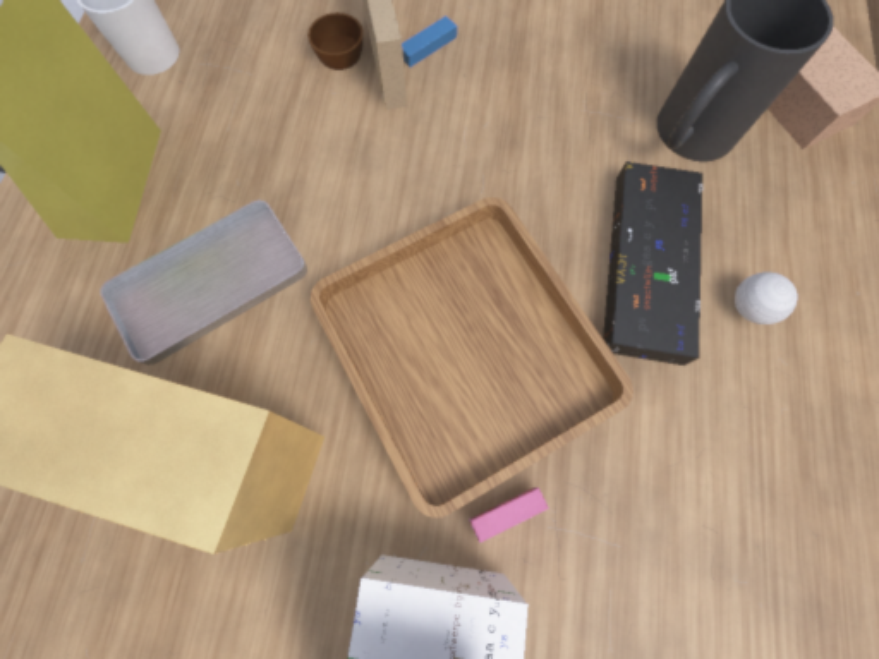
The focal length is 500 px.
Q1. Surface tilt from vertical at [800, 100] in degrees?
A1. 0

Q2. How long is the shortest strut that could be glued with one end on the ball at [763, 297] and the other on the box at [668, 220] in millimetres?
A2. 31

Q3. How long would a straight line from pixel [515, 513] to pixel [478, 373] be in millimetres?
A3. 102

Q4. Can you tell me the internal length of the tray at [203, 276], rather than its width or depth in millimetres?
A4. 143

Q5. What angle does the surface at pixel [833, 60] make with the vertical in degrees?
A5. 90

